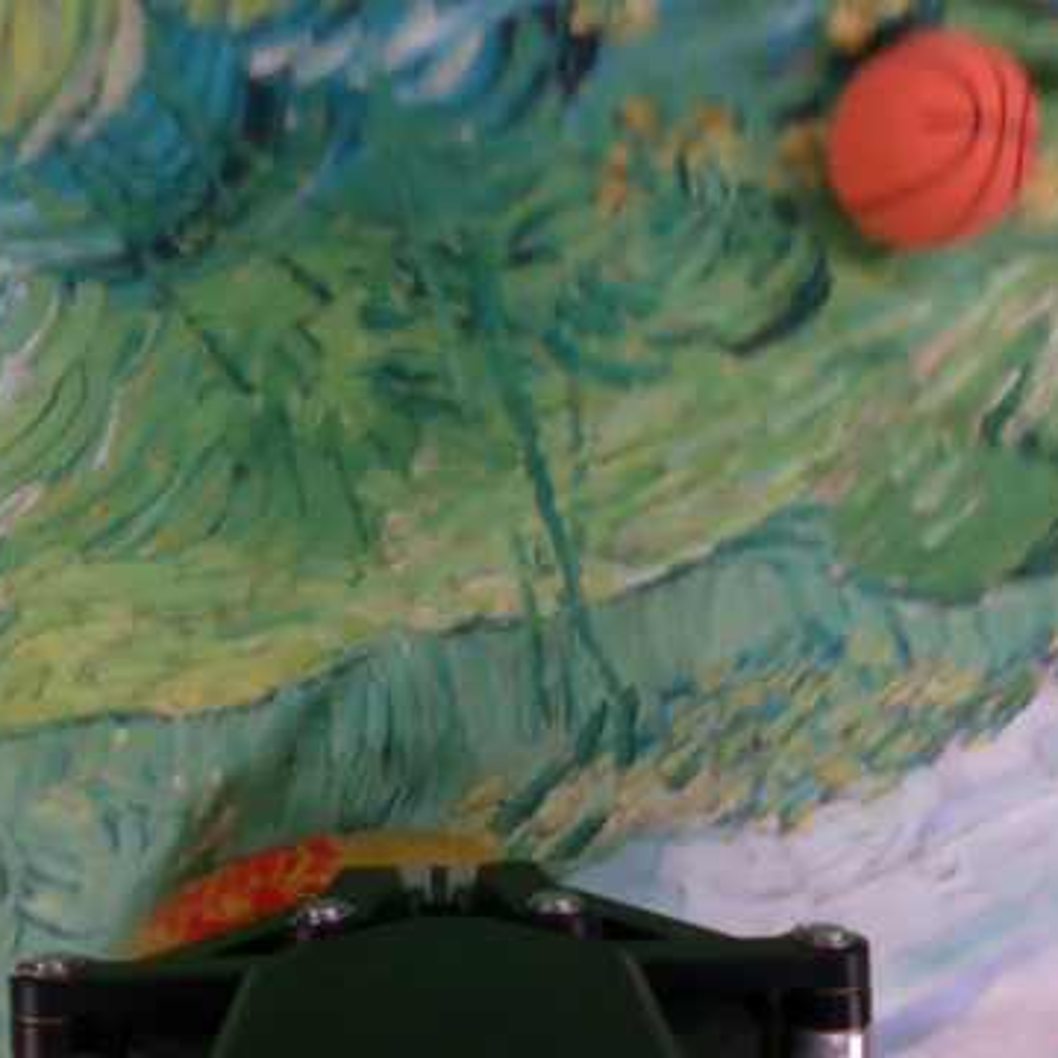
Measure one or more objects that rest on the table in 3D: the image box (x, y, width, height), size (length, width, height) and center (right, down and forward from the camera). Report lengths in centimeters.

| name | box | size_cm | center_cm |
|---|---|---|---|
| red toy basketball | [829, 29, 211, 221] | [5.9, 5.5, 5.6] | [11.7, -11.5, 41.6] |

